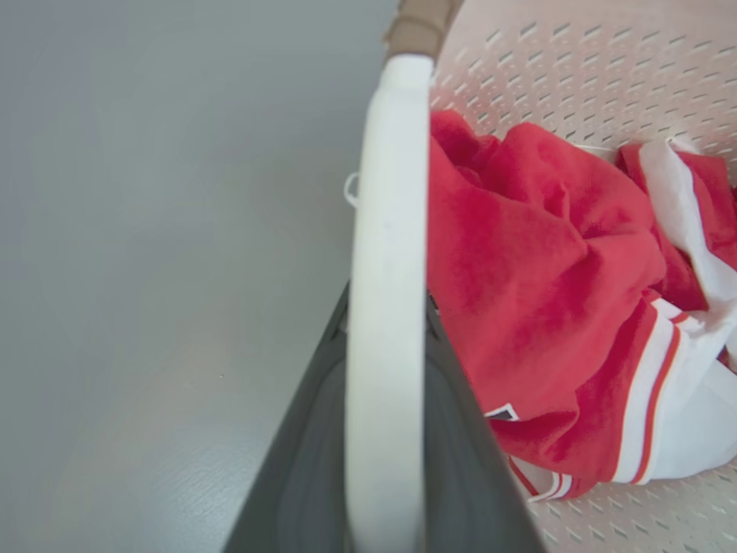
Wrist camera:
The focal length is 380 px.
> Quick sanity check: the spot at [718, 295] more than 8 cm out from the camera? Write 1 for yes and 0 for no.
1
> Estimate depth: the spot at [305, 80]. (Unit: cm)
The depth is 24.8 cm.
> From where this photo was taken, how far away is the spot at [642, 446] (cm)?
That's 16.5 cm.
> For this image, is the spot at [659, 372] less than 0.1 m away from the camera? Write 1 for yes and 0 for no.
0
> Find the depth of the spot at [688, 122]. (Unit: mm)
201 mm.
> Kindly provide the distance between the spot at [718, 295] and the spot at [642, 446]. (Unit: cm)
9.4 cm
